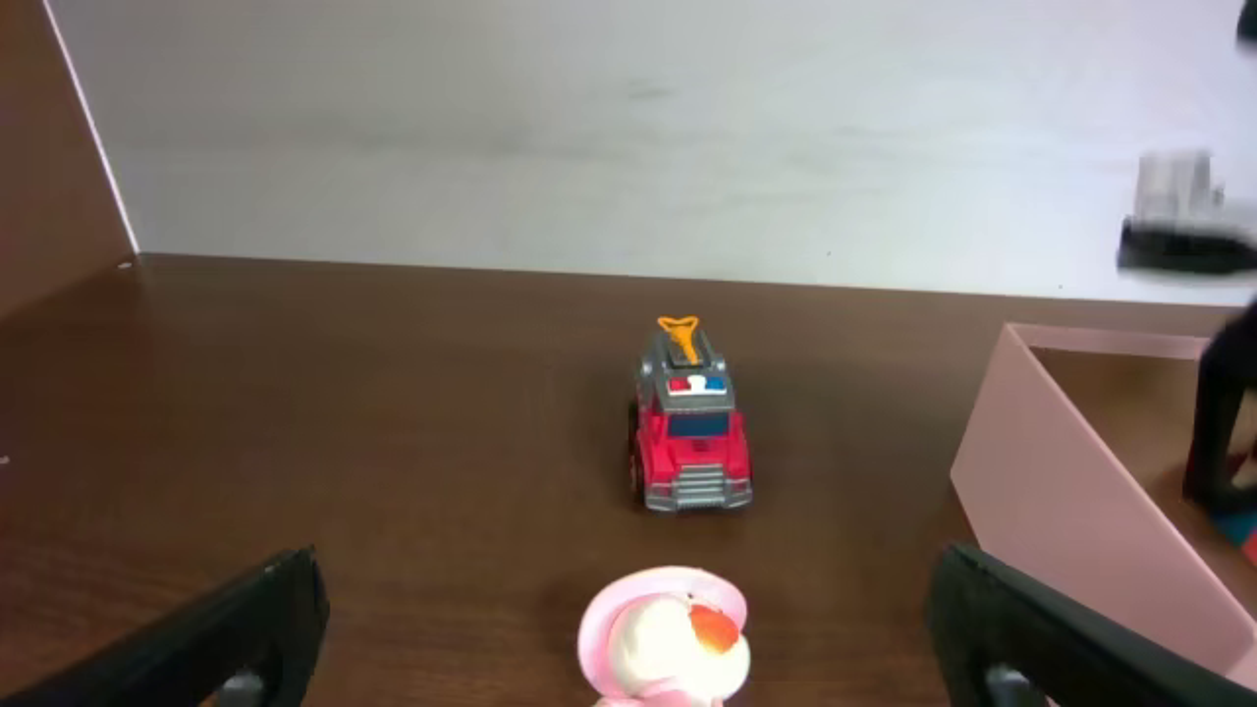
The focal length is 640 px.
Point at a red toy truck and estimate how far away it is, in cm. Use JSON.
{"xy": [688, 442], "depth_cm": 33.5}
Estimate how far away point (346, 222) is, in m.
0.628
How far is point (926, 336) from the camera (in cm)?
53.1
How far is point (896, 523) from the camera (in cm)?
34.2
